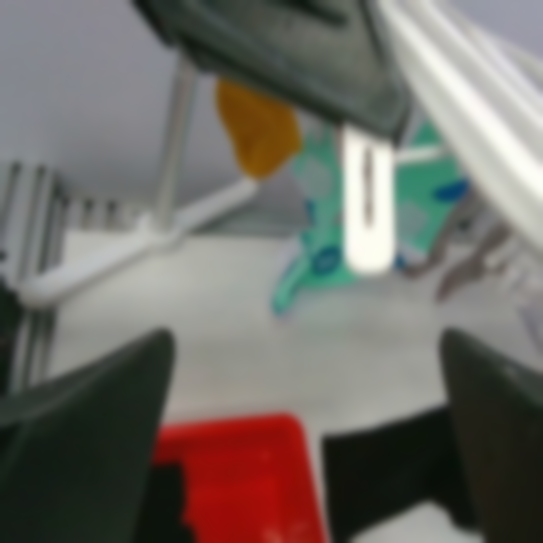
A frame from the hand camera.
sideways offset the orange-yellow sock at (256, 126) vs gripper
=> Laterally, the orange-yellow sock at (256, 126) lies away from the gripper tips by 36 mm left.
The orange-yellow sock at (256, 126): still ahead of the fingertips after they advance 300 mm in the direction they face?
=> Nope
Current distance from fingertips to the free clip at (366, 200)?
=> The free clip at (366, 200) is located 50 mm from the end effector's fingertips.
